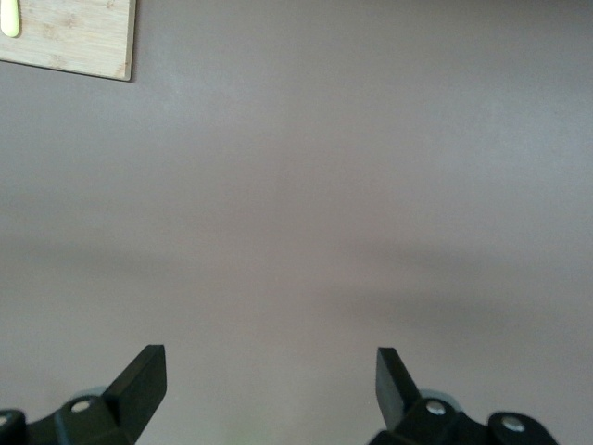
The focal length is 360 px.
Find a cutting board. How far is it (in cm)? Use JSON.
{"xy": [77, 36], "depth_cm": 50.8}
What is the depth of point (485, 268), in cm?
56.6
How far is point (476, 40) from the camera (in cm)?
49.9
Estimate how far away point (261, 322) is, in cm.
59.7
